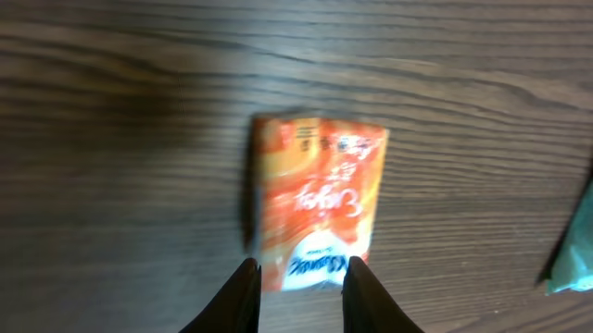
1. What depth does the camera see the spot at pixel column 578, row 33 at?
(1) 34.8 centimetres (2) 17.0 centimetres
2
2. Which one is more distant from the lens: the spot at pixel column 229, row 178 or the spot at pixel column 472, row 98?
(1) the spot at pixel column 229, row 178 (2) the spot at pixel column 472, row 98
2
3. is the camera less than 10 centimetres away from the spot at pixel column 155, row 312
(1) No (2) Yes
1
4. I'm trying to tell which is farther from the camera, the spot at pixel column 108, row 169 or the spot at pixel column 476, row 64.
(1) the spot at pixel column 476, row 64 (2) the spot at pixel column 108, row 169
1
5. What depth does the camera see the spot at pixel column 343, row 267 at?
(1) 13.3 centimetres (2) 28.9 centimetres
1
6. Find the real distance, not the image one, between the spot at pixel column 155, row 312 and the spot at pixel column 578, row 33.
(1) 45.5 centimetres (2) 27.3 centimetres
2
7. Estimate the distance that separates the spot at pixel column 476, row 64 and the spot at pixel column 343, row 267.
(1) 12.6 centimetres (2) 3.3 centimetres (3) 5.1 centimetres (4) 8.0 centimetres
1
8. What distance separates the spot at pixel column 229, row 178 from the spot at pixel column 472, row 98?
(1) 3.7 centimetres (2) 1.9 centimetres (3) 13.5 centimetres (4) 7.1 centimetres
3
